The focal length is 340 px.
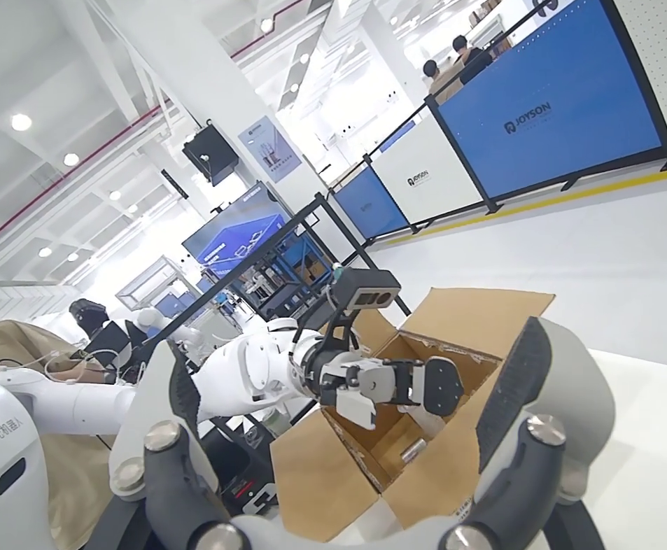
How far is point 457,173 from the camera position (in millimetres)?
3309

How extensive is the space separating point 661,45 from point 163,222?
19.388 feet

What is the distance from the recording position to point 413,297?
286.6cm

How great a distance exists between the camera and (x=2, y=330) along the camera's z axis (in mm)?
1197

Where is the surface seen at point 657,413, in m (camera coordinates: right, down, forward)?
(0.403, 0.172, 0.360)

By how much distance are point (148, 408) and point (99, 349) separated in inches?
72.82

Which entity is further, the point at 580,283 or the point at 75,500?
the point at 580,283

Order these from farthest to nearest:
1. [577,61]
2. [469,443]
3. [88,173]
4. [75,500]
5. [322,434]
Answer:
[88,173] > [577,61] > [75,500] > [322,434] > [469,443]

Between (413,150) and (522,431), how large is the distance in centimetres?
386.0

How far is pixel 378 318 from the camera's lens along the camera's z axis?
2.327ft

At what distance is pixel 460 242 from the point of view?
123.12 inches

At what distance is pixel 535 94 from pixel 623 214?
1050 mm

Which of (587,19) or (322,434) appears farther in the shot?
(587,19)

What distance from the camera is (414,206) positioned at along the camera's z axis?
416.3 centimetres

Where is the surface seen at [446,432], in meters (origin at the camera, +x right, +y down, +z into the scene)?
(0.131, 0.190, 0.374)

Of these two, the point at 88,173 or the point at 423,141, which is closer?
the point at 423,141

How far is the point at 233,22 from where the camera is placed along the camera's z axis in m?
3.969

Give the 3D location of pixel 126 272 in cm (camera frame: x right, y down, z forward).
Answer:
(-318.6, 1.7, 536.7)

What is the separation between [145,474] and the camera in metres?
0.071

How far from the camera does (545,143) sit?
2417mm

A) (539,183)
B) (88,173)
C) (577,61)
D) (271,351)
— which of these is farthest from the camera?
(88,173)

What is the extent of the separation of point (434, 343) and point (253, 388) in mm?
309

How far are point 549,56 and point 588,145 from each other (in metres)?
0.630
